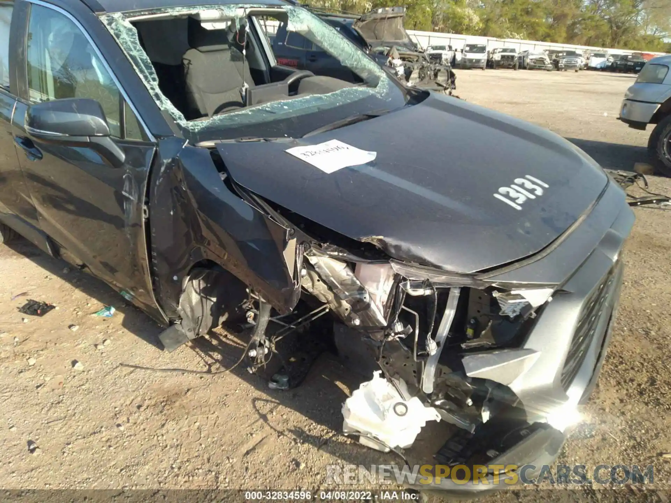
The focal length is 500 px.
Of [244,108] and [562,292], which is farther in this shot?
[244,108]

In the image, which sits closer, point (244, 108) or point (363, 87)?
point (244, 108)

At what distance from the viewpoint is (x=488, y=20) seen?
48906mm

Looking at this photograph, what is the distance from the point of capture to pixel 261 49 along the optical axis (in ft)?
12.7

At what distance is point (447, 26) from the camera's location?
45.4 metres

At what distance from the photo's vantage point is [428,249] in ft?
5.71

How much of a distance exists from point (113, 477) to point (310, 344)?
1080 millimetres

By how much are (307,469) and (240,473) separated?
11.1 inches

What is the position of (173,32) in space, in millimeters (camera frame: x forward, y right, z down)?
(3299, -1064, -1438)

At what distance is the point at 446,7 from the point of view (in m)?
44.5

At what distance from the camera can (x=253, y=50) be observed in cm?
379

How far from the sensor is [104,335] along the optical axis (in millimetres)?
3057

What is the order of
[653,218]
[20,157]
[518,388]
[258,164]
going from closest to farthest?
[518,388] < [258,164] < [20,157] < [653,218]

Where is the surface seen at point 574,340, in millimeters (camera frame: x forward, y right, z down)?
(1878, 894, 331)

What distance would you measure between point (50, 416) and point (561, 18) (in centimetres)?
6009

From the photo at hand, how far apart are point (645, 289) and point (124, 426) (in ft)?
11.0

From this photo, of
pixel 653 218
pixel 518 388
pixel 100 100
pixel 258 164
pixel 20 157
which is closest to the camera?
pixel 518 388

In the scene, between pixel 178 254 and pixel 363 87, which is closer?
pixel 178 254

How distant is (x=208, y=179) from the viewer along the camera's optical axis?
6.64 ft

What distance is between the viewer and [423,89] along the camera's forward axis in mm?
3373

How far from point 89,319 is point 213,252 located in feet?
5.26

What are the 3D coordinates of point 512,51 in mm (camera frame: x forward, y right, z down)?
(28734, 10124, -11444)

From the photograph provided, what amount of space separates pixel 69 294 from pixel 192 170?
1995 millimetres
